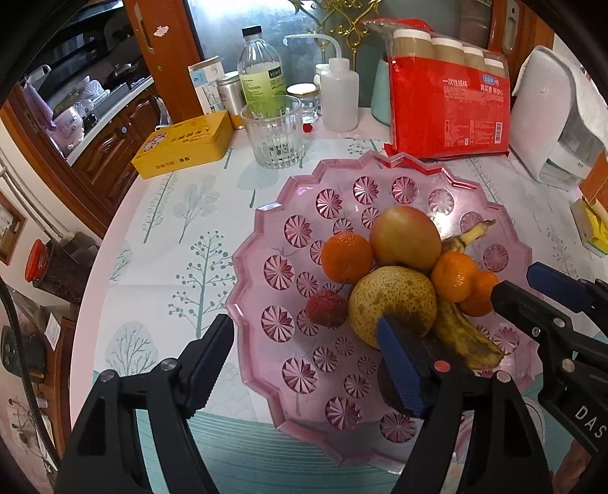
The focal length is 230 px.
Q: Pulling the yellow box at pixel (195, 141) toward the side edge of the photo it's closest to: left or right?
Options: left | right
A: left
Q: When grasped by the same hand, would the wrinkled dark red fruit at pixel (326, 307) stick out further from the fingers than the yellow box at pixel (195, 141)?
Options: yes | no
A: no
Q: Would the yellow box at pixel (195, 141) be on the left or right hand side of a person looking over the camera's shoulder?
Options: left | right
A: left
